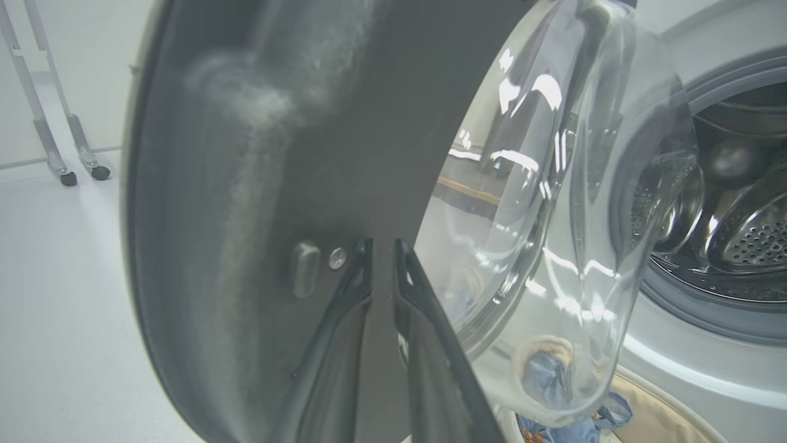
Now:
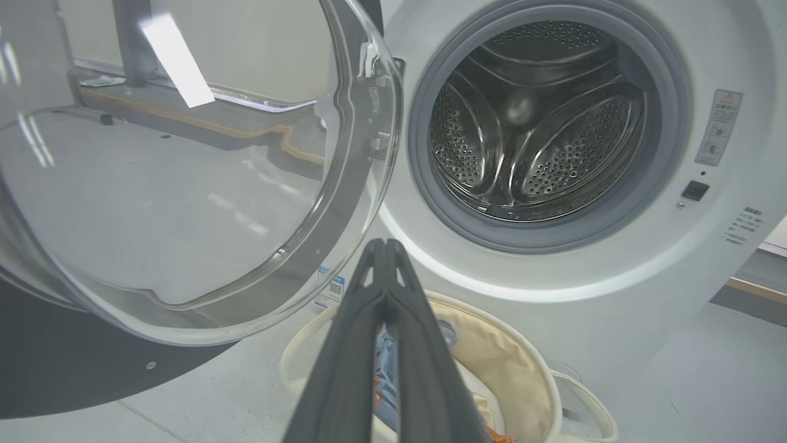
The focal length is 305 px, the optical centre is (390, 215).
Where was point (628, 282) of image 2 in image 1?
out of view
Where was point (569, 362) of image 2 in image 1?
out of view
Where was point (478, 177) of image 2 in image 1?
[662, 232]
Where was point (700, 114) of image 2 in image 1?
out of view
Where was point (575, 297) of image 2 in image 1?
out of view
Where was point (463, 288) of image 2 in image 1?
[648, 364]
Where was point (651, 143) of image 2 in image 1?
out of view
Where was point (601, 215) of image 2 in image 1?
out of view
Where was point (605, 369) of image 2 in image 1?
out of view
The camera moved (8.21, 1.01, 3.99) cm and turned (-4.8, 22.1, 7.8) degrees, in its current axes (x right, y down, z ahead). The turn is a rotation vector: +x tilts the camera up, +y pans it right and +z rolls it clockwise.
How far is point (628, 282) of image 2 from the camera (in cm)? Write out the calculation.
Match in image 1: out of view, so can't triangulate
Depth by eye ≈ 41.0 cm
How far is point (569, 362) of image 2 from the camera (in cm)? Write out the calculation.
Match in image 1: out of view, so can't triangulate
Depth by eye ≈ 50.2 cm
